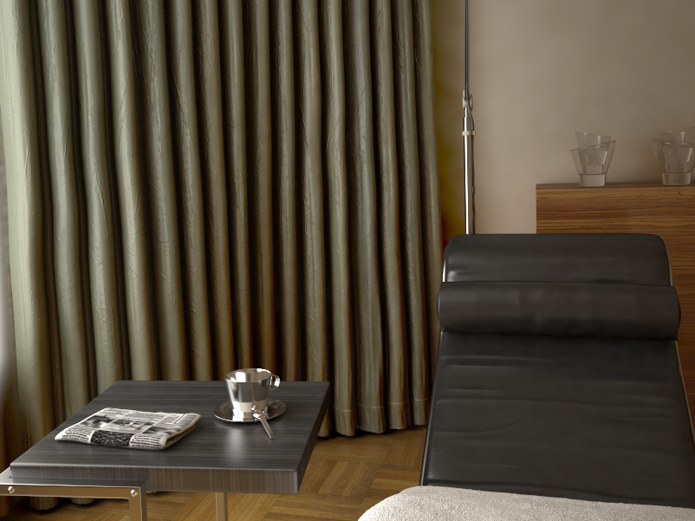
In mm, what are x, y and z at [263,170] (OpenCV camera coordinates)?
(-286, -305, 2564)

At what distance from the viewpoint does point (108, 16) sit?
2211mm

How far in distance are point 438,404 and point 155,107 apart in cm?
122

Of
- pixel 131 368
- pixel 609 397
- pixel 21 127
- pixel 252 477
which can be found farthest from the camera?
pixel 131 368

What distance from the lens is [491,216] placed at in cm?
307

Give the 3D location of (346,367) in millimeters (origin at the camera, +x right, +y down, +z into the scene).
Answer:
(-6, 386, 2785)

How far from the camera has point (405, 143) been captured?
2805mm

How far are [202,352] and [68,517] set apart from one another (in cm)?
61

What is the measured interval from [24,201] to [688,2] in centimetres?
238

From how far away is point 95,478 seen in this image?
1.34 metres

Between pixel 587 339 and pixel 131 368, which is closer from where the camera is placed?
pixel 587 339

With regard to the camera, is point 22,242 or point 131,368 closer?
point 22,242

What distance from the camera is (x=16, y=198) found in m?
2.16

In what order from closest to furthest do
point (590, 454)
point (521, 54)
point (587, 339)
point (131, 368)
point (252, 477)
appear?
point (252, 477), point (590, 454), point (587, 339), point (131, 368), point (521, 54)

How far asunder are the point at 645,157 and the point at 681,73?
0.33 meters

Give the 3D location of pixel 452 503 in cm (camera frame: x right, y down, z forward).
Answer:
(17, 38, 124)

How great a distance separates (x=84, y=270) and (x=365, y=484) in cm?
110

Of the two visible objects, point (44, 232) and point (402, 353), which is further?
point (402, 353)

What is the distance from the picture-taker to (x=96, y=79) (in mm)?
2185

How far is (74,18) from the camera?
2.17m

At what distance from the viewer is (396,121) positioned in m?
2.82

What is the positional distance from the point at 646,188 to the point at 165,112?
155 cm

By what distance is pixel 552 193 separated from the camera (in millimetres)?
2580
